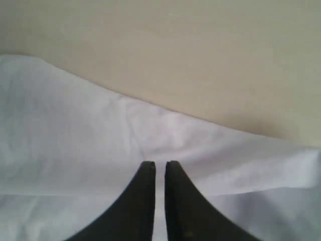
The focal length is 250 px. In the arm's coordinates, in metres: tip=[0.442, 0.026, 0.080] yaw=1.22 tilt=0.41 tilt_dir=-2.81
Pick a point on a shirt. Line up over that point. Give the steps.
Shirt: pixel (76, 126)
Spot straight below the gripper: (187, 141)
Error right in the picture ≈ -0.112 m
Error up in the picture ≈ 0.009 m
Picture right, in the arm's axes = (cos(yaw), sin(yaw)) = (cos(1.22), sin(1.22)) = (0.344, 0.939)
Picture up, in the arm's axes = (-sin(yaw), cos(yaw)) = (-0.939, 0.344)
Move = error right × picture right + error up × picture up = -0.112 × (0.344, 0.939) + 0.009 × (-0.939, 0.344) = (-0.047, -0.102) m
Target = tip + move = (0.442, 0.026) + (-0.047, -0.102) = (0.395, -0.076) m
Distance to move = √((-0.047)² + (-0.102)²) = 0.112 m
Lined up before moving (within 0.02 m)? 0.112 ≥ 0.02, so no
